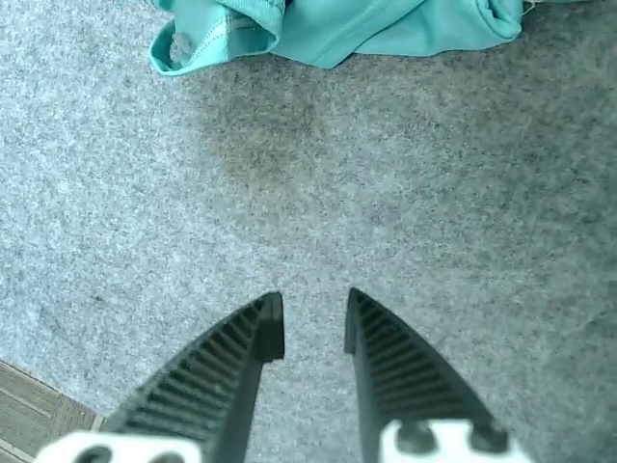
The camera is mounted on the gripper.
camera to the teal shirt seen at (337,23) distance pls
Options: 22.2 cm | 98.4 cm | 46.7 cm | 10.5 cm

22.2 cm

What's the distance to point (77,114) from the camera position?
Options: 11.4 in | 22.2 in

11.4 in

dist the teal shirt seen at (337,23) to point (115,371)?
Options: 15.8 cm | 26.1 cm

26.1 cm

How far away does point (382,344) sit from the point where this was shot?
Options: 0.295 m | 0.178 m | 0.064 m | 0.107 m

0.107 m

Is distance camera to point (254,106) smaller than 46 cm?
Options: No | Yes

Yes

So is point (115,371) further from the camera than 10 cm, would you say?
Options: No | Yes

Yes

